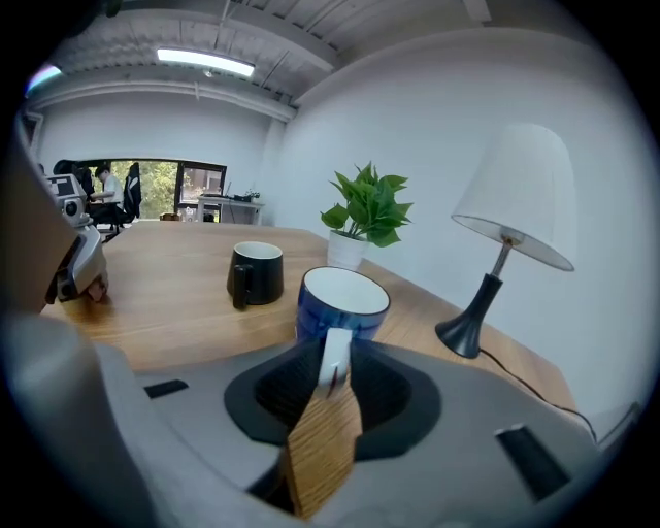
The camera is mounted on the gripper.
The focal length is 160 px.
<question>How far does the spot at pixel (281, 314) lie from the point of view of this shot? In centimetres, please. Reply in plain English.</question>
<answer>The scene depth at the spot at pixel (281, 314) is 20.7 cm.</answer>
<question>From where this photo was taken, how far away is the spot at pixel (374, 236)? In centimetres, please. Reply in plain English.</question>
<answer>In this image, the depth of the spot at pixel (374, 236) is roughly 36.9 cm.</answer>
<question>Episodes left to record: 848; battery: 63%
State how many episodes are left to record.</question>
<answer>848 episodes</answer>
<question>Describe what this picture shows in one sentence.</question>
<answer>A fisheye view from a gripper shows a blue mug with a white handle in front of a wooden table holding a black mug, a potted green plant and a lamp with a white shade, with a person seated near a window in the background.</answer>
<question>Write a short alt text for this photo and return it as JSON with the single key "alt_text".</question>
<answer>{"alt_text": "Fisheye view of a wooden table with two mugs, a potted plant and a table lamp in a white-walled room"}</answer>
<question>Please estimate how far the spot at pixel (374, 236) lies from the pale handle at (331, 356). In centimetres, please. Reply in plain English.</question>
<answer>The spot at pixel (374, 236) and the pale handle at (331, 356) are 31.7 cm apart.</answer>
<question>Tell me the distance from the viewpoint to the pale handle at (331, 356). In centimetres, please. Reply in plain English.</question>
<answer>In camera coordinates, the pale handle at (331, 356) has a depth of 9.8 cm.</answer>
